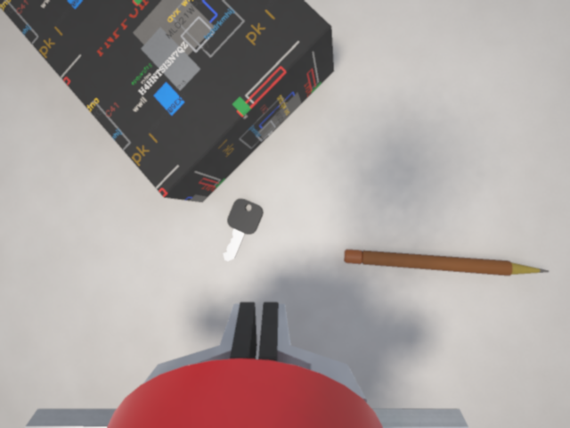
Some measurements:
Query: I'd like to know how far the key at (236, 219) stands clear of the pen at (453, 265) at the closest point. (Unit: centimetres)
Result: 5.1
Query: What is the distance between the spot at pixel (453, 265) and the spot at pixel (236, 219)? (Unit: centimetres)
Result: 11.9
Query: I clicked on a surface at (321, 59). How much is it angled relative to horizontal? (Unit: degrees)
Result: 90
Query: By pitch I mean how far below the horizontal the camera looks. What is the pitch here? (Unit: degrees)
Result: 80
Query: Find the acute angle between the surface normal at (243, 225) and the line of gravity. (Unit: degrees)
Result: 0
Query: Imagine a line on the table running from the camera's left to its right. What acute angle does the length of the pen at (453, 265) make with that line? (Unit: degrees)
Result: 3
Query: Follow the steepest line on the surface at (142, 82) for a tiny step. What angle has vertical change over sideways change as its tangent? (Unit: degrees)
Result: 0
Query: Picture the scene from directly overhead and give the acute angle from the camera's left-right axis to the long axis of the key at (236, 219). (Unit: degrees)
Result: 67
